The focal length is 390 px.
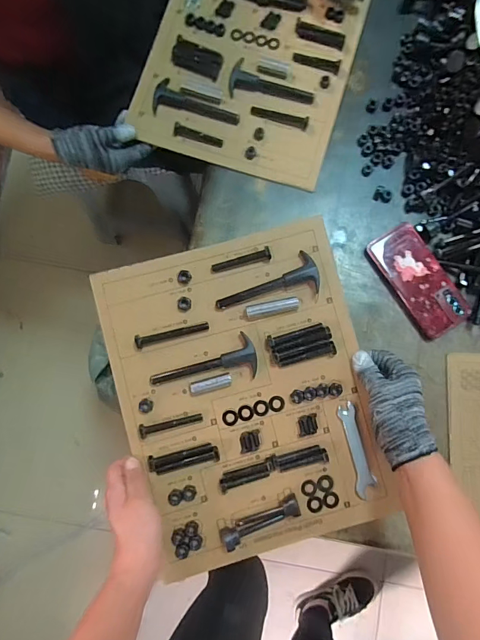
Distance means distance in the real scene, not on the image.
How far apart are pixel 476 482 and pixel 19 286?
143.1cm

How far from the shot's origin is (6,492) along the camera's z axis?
129.8 cm

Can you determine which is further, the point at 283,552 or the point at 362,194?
the point at 283,552

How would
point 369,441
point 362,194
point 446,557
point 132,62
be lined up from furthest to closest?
1. point 132,62
2. point 362,194
3. point 369,441
4. point 446,557

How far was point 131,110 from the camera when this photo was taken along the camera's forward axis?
0.630 m

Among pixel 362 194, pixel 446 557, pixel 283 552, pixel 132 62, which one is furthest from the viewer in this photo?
pixel 283 552

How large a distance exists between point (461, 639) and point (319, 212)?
0.528m

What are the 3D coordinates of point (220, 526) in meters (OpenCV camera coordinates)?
(-0.024, 0.252, 0.465)

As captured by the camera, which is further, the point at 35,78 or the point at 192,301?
the point at 35,78

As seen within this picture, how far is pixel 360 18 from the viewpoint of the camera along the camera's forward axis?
655 millimetres

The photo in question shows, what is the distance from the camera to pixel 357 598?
1142 mm

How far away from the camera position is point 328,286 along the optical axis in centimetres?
50.1

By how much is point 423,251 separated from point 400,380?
0.767 feet

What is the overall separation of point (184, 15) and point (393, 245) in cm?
51.7

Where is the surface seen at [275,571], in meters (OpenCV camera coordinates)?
(0.115, 0.801, 1.202)

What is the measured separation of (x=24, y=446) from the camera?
4.378ft

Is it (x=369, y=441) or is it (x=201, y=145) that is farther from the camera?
(x=201, y=145)

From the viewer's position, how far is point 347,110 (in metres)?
0.630

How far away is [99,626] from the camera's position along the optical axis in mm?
359

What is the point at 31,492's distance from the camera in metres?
1.322

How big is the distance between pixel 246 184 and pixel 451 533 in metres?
0.524

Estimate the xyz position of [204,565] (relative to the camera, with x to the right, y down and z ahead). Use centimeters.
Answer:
(-4.2, 29.4, 45.4)

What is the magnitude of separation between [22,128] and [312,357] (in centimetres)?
59.3
